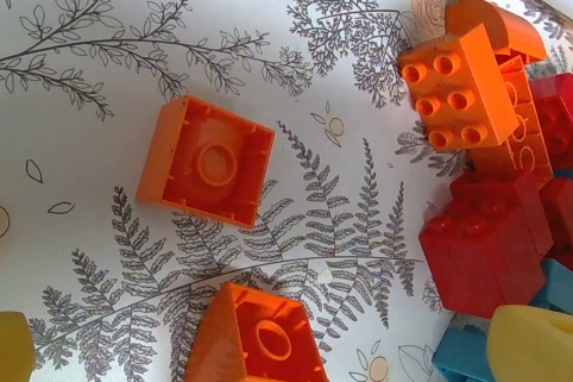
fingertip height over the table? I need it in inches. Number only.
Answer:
2.2
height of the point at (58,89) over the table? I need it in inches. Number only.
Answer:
0.0
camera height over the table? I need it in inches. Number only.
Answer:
5.4
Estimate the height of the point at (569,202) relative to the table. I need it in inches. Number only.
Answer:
1.2
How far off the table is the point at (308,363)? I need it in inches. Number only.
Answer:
0.9
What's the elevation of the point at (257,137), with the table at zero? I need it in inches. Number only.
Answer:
0.6
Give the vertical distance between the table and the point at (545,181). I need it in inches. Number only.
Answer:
0.9
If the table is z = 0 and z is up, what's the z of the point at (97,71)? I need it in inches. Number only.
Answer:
0.0
